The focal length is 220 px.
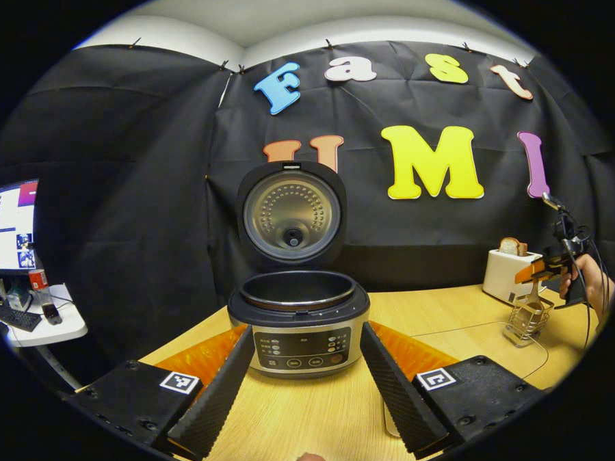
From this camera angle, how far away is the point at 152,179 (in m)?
0.658

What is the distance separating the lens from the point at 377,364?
97 mm

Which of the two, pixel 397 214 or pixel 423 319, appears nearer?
pixel 423 319

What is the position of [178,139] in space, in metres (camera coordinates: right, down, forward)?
(-0.548, -0.445, 0.728)

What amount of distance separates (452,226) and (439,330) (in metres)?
0.378

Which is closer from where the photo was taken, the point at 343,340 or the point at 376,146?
the point at 343,340

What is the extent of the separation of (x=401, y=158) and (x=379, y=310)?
526mm

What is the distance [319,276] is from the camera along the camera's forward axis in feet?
1.302

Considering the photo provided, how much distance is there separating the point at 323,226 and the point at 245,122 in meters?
0.753

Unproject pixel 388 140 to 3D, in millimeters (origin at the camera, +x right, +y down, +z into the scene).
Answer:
(266, -341, 628)

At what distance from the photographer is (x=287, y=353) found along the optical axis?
0.215 m

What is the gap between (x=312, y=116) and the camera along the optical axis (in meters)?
0.743

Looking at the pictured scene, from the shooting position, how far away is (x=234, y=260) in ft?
2.685

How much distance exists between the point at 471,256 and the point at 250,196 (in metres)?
0.691

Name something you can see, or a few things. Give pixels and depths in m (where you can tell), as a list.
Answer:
- wooden bench (319,412)
- monitor (8,226)
- wire chopstick holder (527,319)
- dark inner pot (297,290)
- rice cooker (299,322): 0.217 m

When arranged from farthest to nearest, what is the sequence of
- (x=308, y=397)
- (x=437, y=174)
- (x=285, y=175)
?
(x=437, y=174) → (x=285, y=175) → (x=308, y=397)

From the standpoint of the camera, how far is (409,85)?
58.3cm

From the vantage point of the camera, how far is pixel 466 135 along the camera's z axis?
1.684 ft
